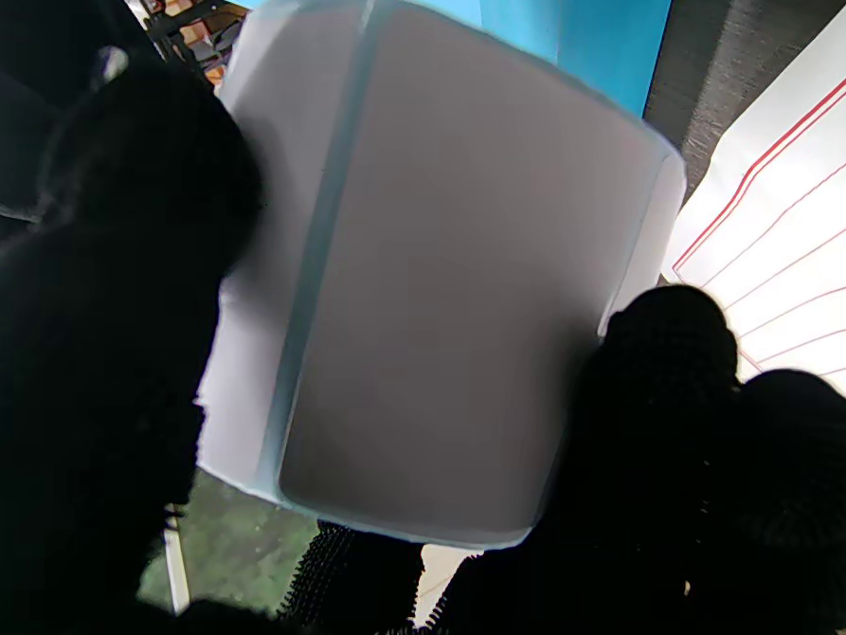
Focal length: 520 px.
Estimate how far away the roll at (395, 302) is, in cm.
8.4
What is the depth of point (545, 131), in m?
0.085
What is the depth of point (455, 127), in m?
0.081
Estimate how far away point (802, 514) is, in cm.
7.3
